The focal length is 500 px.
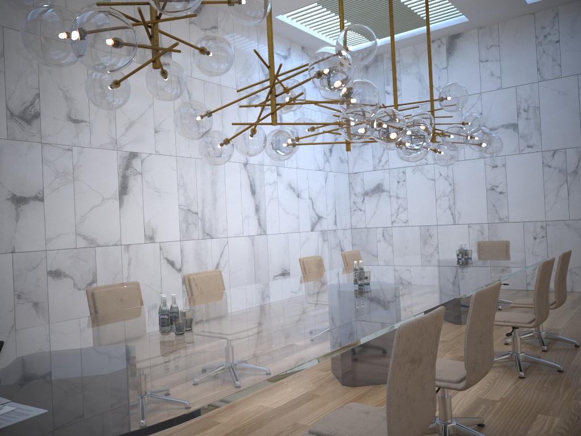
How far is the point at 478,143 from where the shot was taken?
5.64 metres

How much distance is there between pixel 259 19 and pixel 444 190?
7698 millimetres

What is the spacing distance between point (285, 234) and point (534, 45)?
566cm

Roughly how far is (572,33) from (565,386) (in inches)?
276

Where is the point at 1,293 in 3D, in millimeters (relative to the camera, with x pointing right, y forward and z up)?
(-3110, 5424, -816)

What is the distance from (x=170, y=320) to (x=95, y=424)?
1.31m

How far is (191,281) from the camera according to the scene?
4.73m

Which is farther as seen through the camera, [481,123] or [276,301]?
[481,123]

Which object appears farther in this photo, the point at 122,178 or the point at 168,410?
the point at 122,178

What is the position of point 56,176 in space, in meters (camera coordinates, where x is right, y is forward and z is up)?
(-2.78, 5.97, 0.49)

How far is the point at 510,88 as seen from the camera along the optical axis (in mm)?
9319

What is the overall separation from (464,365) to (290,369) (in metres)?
1.67

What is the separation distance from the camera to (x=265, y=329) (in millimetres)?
2811

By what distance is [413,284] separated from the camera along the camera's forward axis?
444cm

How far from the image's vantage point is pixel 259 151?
4182 millimetres

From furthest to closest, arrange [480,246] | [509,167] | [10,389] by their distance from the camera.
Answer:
1. [509,167]
2. [480,246]
3. [10,389]

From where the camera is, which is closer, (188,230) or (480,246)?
(188,230)

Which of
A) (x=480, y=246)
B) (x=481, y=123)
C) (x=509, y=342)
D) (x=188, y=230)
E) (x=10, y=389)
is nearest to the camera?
(x=10, y=389)

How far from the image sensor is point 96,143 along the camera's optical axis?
6404mm

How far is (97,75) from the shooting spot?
3.19m

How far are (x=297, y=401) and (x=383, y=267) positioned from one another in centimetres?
250

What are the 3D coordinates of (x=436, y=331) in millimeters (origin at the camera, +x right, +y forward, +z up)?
(665, 2301, -520)

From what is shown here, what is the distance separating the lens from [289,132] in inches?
171
